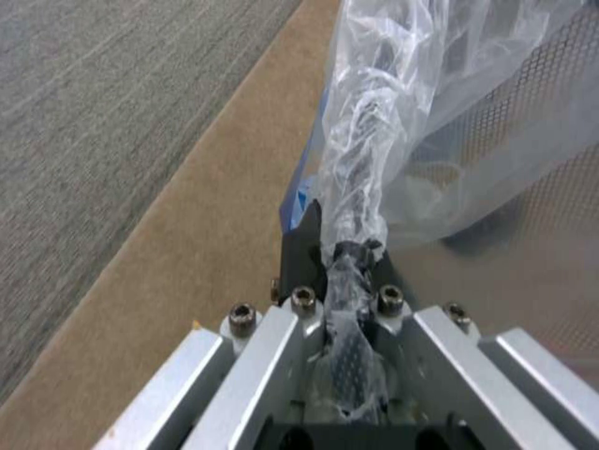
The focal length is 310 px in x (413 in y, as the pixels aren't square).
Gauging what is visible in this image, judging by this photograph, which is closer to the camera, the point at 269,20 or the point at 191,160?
the point at 191,160

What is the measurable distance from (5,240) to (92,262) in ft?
0.365

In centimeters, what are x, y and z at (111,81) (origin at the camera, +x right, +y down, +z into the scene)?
(-35.3, -20.4, 55.6)

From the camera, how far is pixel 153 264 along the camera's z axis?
0.428 m

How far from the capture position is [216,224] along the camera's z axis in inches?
18.80

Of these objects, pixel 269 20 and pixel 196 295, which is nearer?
pixel 196 295

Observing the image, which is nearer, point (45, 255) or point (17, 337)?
point (17, 337)

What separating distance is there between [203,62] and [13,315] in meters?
0.460

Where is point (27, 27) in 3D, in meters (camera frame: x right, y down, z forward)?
(-0.517, -0.284, 0.562)

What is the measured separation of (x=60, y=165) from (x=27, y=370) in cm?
23.5

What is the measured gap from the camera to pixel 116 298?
0.397 metres

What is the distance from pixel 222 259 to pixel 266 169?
15.7 centimetres

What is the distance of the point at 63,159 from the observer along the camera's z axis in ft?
1.538

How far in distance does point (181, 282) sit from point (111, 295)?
3.51 inches

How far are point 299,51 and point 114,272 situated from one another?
53.9cm

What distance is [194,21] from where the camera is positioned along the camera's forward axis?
687mm

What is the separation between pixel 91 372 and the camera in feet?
1.168

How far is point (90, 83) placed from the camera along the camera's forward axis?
21.36 inches

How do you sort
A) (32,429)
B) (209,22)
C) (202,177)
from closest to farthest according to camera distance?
(32,429), (202,177), (209,22)

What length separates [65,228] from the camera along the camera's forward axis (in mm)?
424

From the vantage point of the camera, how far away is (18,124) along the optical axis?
47.5cm

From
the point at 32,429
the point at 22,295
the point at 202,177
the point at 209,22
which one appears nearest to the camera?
the point at 32,429

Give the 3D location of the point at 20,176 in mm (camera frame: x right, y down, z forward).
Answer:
(-416, -57, 441)
